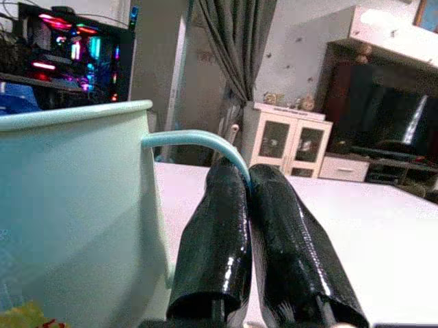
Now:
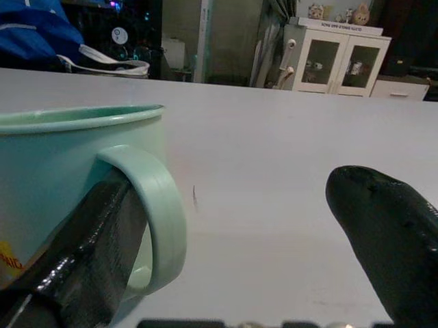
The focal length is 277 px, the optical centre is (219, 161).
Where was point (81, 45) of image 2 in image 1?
hidden
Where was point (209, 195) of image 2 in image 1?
hidden
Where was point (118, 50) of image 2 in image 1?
hidden
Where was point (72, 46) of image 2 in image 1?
hidden
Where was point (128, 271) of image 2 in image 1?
on the gripper
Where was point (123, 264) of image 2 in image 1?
on the gripper
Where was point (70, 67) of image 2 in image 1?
hidden
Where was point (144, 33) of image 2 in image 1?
hidden
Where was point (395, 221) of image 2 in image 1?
on the gripper
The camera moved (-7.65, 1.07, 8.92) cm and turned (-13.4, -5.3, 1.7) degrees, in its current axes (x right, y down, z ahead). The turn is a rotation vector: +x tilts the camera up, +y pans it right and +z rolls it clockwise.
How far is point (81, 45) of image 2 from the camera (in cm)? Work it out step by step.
Match in image 1: hidden, so can't triangulate
Depth by eye ≈ 62.4 cm
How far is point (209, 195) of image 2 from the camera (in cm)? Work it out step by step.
Match in image 1: hidden, so can't triangulate
Depth by eye ≈ 20.5 cm
